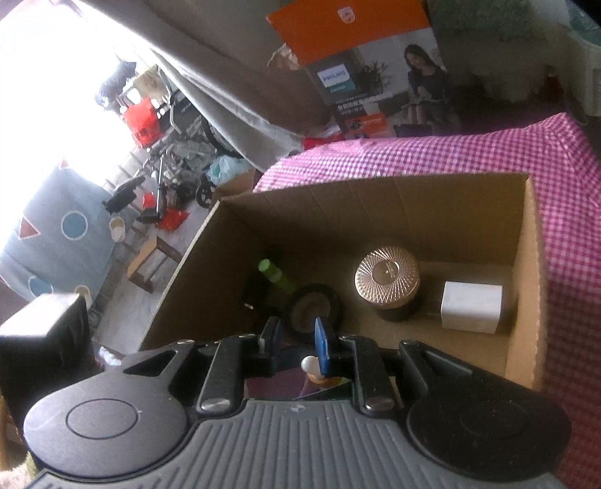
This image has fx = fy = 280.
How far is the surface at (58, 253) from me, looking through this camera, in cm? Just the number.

145.0

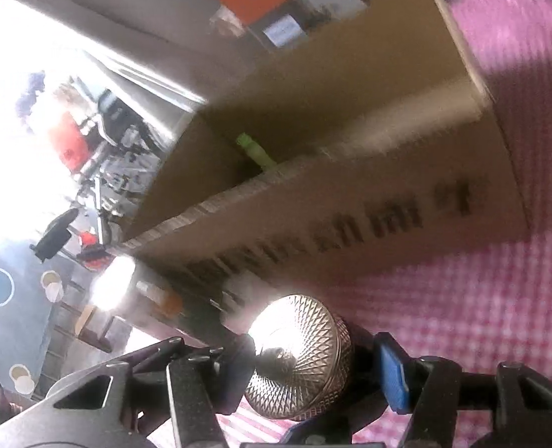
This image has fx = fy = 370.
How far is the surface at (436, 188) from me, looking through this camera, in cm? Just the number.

17.3

